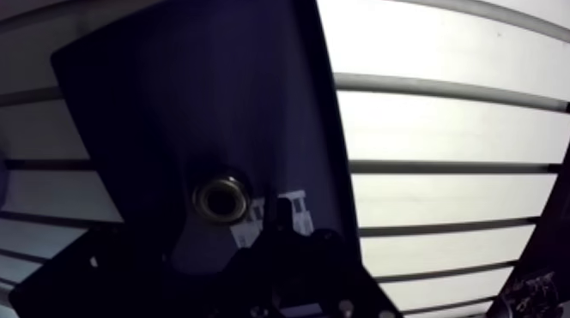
| the surface at (366,152) → the surface at (74,202) length (metres) | 0.200 |
| the surface at (187,115) depth (from camera) (metres) | 0.166 |
| depth to the surface at (276,115) (metres) | 0.167 |
| the surface at (366,152) observed depth (metres) | 0.184 |
| farther from lens, the surface at (74,202) or the surface at (306,104) | surface at (74,202) |
| real distance the surface at (306,104) to the surface at (281,147) (metres) | 0.028 |
| depth at the surface at (281,147) (metres) | 0.175 |
| range the surface at (276,115) to the surface at (30,148) (metres) | 0.173 |
